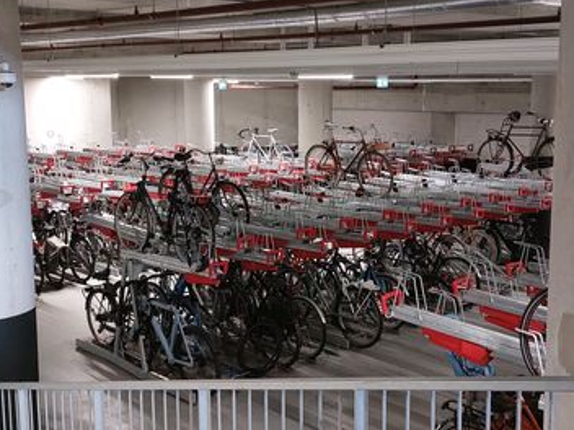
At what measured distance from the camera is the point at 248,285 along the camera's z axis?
8.67 metres

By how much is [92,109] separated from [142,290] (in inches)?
635

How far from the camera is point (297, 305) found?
8331mm

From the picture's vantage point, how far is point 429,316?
4995 millimetres

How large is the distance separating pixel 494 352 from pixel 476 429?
123 centimetres

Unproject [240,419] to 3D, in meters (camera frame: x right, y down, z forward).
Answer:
(-0.39, 1.74, 6.94)

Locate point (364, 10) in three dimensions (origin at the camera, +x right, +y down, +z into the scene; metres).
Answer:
(0.65, -1.72, 6.86)

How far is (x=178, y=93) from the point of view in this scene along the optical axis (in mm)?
24993

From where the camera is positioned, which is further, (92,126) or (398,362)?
(92,126)

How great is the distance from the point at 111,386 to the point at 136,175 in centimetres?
977

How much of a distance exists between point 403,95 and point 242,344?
21142mm

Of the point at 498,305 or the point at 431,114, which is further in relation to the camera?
the point at 431,114

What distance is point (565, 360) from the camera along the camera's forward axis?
107 inches

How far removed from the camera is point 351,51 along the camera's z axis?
23.6 feet

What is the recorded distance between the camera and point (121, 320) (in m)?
8.43

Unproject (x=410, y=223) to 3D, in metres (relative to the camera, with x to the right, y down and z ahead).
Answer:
(1.33, 0.10, 8.75)

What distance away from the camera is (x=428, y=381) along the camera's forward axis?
2.70 meters

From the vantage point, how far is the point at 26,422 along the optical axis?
5.03m

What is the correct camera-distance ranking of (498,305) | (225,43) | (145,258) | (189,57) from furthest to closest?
(225,43) > (189,57) > (145,258) > (498,305)

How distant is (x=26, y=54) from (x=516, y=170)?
8.87 m

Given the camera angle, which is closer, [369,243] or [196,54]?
[369,243]

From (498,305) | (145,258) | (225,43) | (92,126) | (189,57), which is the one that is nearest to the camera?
(498,305)

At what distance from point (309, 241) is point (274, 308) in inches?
29.9
